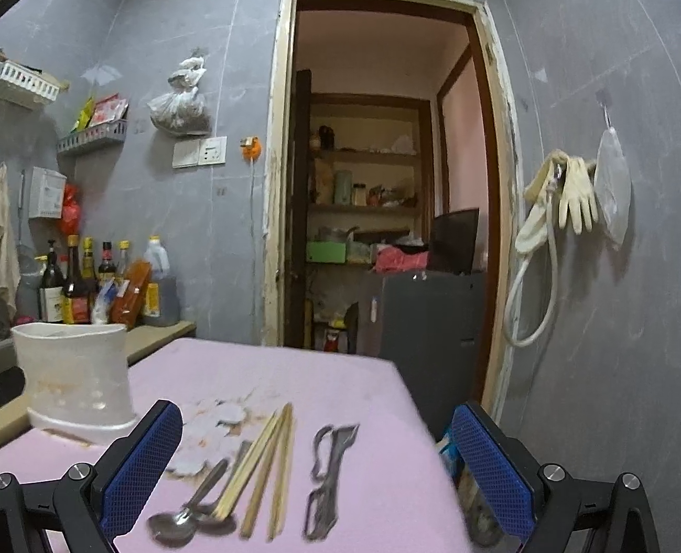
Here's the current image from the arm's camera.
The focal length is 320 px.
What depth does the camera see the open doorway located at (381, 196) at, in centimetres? That's 218.0 cm.
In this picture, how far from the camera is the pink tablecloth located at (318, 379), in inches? 20.1 in, roughly.
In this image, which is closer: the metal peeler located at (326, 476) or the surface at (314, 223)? That's the metal peeler located at (326, 476).
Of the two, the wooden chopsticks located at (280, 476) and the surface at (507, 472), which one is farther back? Probably the wooden chopsticks located at (280, 476).
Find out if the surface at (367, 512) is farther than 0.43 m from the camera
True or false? false
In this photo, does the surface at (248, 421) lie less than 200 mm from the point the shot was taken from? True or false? false
